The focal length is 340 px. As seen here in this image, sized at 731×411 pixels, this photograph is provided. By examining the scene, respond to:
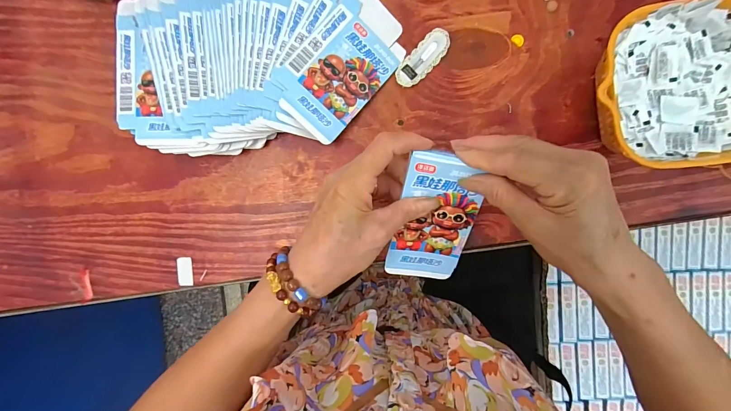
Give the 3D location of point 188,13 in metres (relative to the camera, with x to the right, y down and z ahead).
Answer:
(-0.169, -0.183, 0.322)

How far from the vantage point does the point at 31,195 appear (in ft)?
1.303

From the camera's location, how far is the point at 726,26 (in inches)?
11.29

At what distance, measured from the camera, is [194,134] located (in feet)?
1.085

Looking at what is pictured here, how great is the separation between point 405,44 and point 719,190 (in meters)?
0.351

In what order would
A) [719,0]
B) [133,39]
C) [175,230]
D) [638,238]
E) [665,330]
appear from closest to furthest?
1. [665,330]
2. [719,0]
3. [133,39]
4. [175,230]
5. [638,238]

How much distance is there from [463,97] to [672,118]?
0.599 ft

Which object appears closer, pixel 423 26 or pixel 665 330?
pixel 665 330

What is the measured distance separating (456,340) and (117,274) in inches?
15.10

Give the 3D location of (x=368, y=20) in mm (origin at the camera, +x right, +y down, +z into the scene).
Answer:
(3, -188, 344)

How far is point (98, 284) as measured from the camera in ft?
1.301

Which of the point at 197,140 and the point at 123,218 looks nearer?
the point at 197,140

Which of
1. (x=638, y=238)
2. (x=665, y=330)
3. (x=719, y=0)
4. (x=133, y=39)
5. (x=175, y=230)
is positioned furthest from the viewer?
(x=638, y=238)

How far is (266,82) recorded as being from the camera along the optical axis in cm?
33.1

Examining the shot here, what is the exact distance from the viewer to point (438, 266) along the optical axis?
316 mm

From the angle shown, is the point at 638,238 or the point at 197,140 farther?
the point at 638,238

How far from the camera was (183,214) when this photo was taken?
1.256ft

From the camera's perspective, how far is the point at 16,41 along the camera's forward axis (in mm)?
392

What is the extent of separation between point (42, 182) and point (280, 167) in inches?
11.39

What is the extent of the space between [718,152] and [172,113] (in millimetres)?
499

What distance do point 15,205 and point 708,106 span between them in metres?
0.730

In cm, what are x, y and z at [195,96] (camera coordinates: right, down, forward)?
(-16.3, -10.5, 32.5)

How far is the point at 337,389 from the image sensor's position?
8.86 inches
